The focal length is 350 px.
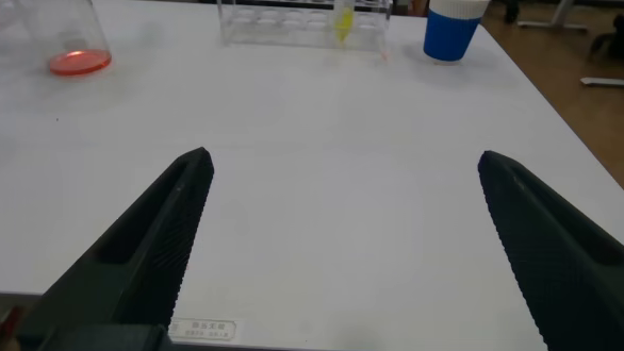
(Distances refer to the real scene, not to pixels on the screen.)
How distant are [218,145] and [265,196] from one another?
85 millimetres

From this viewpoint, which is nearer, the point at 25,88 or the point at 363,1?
the point at 25,88

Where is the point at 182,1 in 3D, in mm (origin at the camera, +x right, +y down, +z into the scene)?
(-715, -964, 1921)

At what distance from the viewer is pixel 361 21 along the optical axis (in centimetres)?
53.5

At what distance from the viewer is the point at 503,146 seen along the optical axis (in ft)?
1.173

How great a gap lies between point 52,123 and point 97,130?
49 millimetres

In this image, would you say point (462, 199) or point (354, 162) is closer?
point (462, 199)

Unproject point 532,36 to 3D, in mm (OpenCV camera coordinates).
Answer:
(1630, -1023, 2486)

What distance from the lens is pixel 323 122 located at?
0.376 metres

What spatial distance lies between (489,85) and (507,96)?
30 mm

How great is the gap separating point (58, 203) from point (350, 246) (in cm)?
23.8

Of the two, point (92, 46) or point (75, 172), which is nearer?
point (75, 172)

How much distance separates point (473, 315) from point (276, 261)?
0.138 m

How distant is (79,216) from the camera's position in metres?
0.273

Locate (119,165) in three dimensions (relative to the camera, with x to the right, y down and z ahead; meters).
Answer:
(-0.175, -0.009, 0.317)

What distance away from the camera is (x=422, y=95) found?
0.427 meters

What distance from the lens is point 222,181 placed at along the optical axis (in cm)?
30.6

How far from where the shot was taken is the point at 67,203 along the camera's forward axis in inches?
11.11

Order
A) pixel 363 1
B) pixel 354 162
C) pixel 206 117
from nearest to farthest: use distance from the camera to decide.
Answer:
pixel 354 162, pixel 206 117, pixel 363 1

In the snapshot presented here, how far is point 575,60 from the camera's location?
222.2 cm

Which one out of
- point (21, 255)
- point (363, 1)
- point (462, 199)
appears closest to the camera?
point (21, 255)

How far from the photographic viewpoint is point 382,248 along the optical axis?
0.854 ft

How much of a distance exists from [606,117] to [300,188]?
6.948 ft
